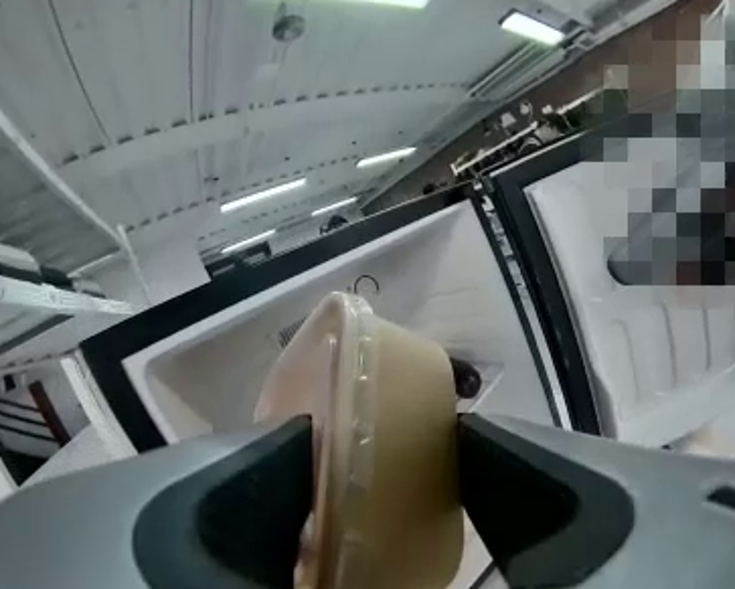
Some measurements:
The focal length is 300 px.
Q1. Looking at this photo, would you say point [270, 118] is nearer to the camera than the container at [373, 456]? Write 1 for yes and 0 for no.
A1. 0

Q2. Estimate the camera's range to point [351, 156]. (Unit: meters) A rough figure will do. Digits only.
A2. 4.7

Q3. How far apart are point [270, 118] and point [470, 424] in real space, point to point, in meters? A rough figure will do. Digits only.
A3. 3.3

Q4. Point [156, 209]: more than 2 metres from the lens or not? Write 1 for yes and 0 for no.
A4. 1

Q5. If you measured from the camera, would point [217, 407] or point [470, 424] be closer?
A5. point [470, 424]

